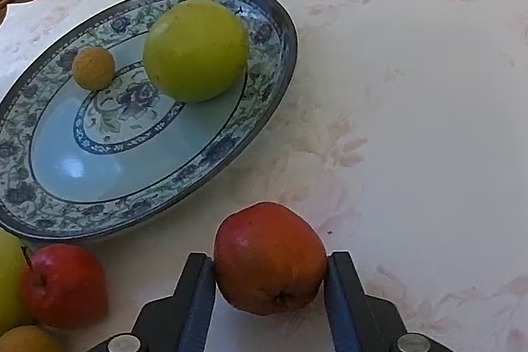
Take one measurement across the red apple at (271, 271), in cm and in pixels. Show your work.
Real size ~ 3.2 cm
Edge pixels: (260, 202), (279, 313)
Apparent size = sqrt((279 - 260)**2 + (313 - 202)**2) = 113 px
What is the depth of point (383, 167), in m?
0.151
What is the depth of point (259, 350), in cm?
11.9
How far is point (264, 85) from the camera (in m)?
0.181
